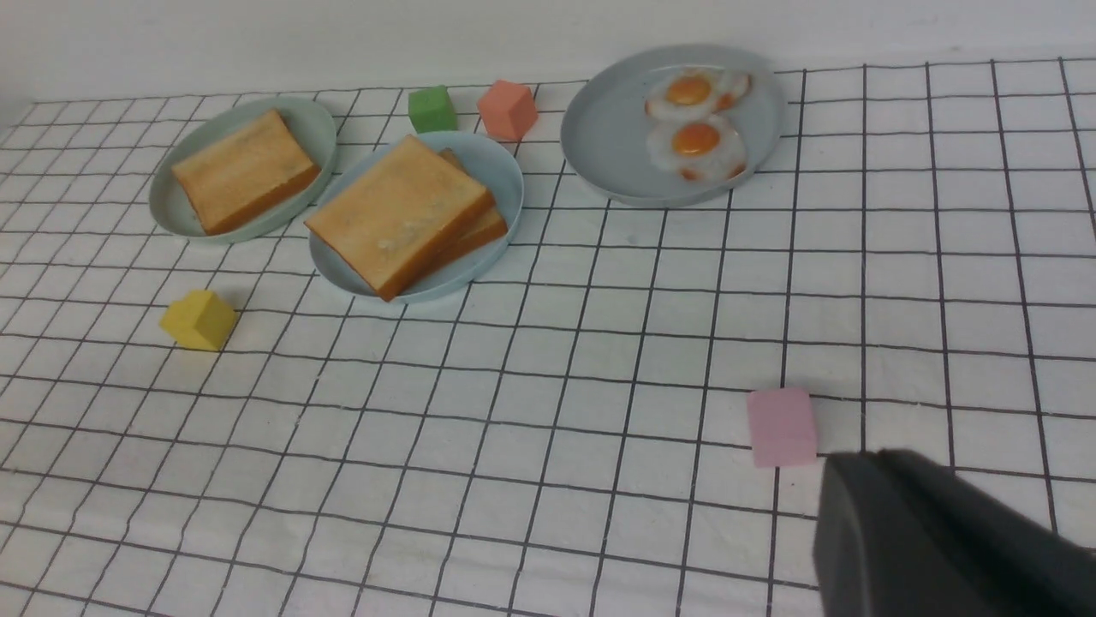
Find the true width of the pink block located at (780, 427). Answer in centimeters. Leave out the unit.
3.7
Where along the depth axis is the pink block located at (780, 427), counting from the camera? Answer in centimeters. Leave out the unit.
44.4
